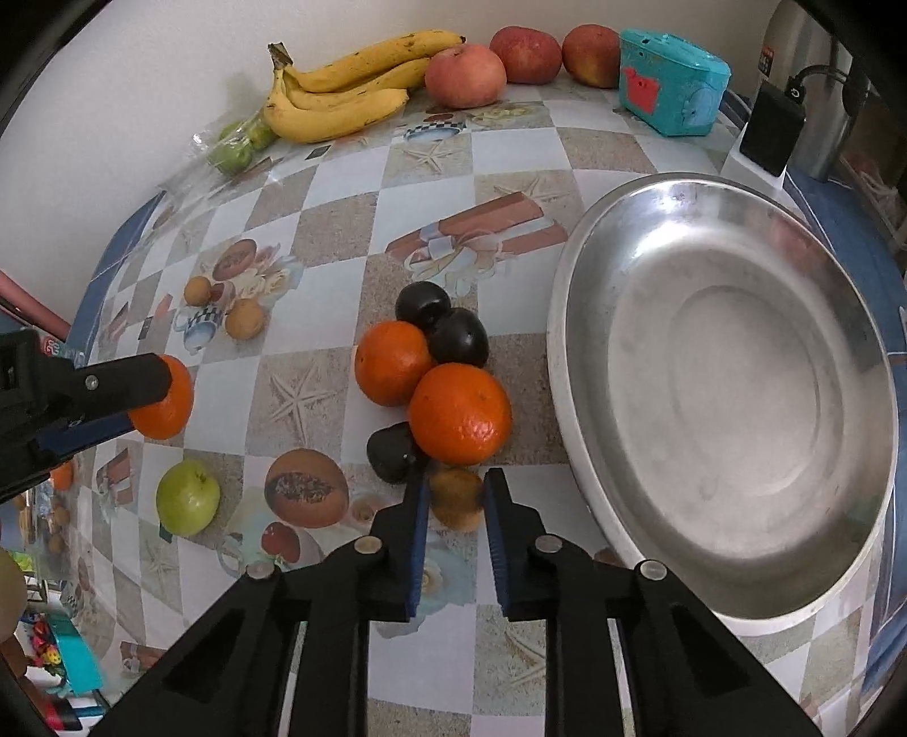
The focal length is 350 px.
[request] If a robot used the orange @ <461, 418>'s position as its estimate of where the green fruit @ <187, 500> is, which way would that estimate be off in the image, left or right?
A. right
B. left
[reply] A
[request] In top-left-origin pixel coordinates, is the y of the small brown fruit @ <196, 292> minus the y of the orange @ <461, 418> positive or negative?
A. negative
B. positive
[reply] A
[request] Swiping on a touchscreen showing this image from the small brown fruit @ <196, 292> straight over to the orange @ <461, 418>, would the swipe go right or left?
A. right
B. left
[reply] A
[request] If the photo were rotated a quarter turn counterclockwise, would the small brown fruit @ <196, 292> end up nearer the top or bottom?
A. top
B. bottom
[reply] B
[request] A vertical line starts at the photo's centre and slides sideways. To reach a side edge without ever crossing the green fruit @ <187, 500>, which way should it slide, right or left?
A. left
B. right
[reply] B
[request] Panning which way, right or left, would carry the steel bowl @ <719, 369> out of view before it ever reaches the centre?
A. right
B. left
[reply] B
